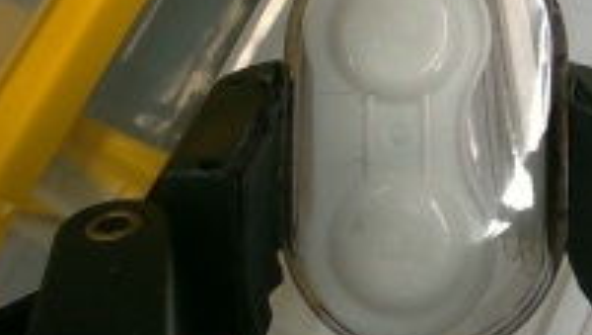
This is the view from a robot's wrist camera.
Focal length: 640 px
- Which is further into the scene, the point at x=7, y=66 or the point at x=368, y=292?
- The point at x=7, y=66.
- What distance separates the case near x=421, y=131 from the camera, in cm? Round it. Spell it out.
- Eight centimetres.
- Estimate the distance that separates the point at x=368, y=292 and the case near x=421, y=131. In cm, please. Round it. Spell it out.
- Two centimetres.
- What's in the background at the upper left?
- Yellow bars and a greyish, blurry area
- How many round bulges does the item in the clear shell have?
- It has two round bulges.
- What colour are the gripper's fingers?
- The gripper's fingers are black.
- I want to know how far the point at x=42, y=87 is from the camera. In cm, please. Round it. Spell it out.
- Ten centimetres.
